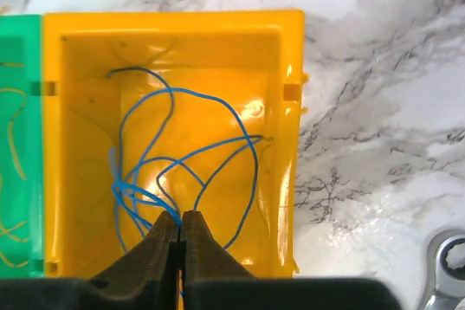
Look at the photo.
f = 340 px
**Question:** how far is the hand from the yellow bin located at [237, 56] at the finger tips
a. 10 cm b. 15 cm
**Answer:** a

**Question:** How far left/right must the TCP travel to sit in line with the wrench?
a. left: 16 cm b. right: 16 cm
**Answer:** b

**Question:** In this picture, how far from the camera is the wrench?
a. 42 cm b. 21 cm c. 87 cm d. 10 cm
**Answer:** b

